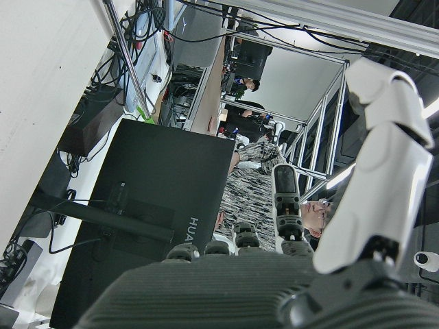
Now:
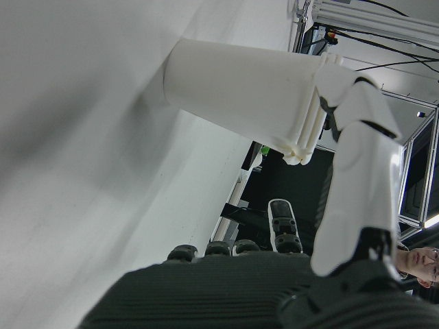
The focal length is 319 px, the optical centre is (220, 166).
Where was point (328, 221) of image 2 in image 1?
on the gripper
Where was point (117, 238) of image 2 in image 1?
out of view
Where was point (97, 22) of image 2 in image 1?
out of view
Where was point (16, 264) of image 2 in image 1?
out of view
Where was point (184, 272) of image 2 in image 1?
on the gripper
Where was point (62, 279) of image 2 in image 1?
out of view
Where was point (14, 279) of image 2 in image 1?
out of view
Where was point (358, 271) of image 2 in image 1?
on the gripper
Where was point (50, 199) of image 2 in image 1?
out of view
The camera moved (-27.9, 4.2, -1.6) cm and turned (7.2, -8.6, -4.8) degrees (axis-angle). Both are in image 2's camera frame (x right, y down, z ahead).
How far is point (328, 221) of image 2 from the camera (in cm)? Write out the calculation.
In image 1: it moves with the camera, so can't triangulate
Depth by eye ≈ 8.7 cm
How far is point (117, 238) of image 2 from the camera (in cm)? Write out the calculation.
In image 1: out of view, so can't triangulate
Depth by eye ≈ 25.0 cm
